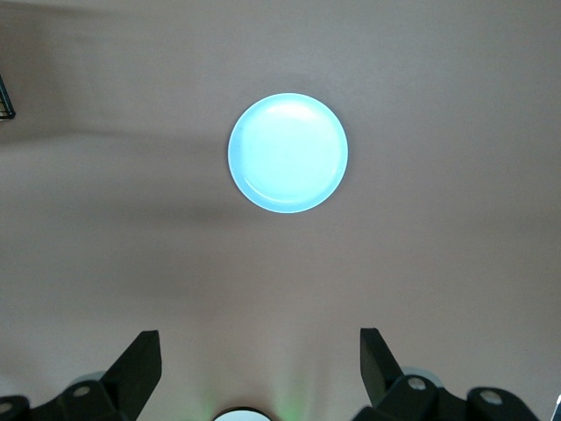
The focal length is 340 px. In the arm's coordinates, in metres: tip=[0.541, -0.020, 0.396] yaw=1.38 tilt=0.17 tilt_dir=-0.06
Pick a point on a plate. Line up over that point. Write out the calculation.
Plate: at (287, 146)
Going straight down, the gripper lands at: (267, 179)
Gap right in the image ≈ 0.032 m
Gap up in the image ≈ 0.051 m
Image right, in the arm's axes = (cos(yaw), sin(yaw)) = (cos(1.38), sin(1.38)) = (0.190, 0.982)
Image up, in the arm's axes = (-sin(yaw), cos(yaw)) = (-0.982, 0.190)
Move = gap right × image right + gap up × image up = 0.032 × (0.190, 0.982) + 0.051 × (-0.982, 0.190) = (-0.044, 0.041) m
New position = tip + move = (0.541, -0.020) + (-0.044, 0.041) = (0.497, 0.021) m
Distance to move = √((-0.044)² + 0.041²) = 0.060 m
Lined up already (within 0.02 m)? 0.060 ≥ 0.02, so no
